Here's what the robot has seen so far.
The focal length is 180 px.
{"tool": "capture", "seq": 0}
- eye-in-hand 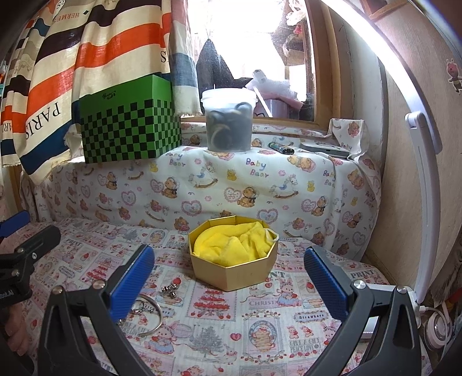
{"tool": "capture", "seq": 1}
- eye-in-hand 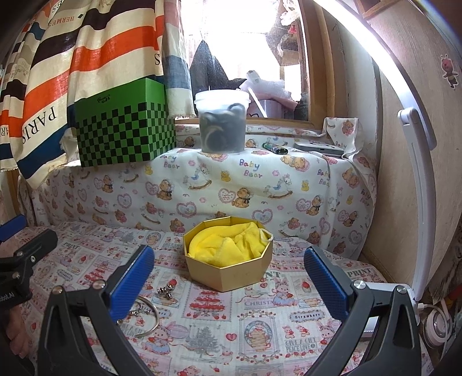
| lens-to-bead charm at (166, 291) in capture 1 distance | 187 millimeters. |
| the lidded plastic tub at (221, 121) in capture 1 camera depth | 261 millimeters. |
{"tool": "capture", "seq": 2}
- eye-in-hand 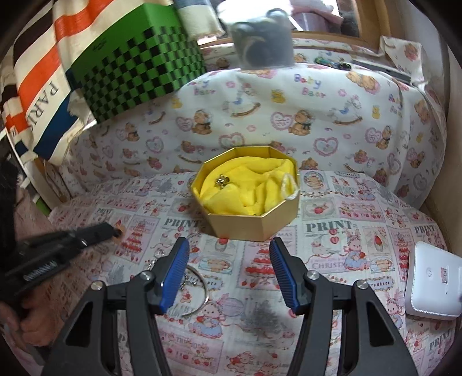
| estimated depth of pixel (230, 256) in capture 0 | 184 millimeters. |
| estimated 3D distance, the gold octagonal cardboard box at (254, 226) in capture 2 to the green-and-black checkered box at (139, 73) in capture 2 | 223 millimeters. |
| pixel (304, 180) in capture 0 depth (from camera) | 264 millimeters. |
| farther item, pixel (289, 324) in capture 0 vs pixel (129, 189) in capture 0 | Pixel (129, 189) in capture 0. |
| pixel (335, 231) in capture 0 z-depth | 269 millimeters. |
